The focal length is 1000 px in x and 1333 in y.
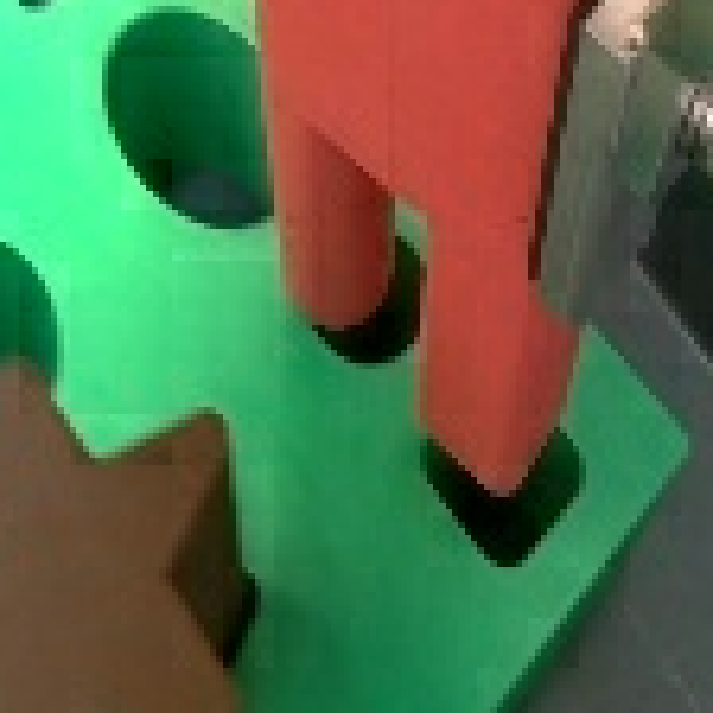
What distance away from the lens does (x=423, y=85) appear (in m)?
0.13

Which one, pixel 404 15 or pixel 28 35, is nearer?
pixel 404 15

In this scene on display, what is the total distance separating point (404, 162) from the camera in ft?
0.48

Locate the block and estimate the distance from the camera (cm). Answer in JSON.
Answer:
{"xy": [423, 28], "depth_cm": 12.6}

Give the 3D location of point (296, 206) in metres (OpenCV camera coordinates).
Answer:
(-0.011, -0.021, 0.179)

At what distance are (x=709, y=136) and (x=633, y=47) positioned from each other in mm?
11

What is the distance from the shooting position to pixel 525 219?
0.435ft

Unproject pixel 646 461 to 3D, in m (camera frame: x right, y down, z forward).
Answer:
(0.059, 0.016, 0.203)

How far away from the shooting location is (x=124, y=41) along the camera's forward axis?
0.24m

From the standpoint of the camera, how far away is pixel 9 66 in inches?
9.14

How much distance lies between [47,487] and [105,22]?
0.406 ft

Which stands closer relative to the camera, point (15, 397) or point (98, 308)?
point (15, 397)

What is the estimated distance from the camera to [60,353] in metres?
0.22

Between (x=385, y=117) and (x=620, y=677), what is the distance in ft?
0.46

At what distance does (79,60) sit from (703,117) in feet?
0.56

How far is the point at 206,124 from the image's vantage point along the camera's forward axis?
0.27 m

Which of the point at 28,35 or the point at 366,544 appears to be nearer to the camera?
the point at 366,544

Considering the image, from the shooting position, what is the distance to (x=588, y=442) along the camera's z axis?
20.4 centimetres
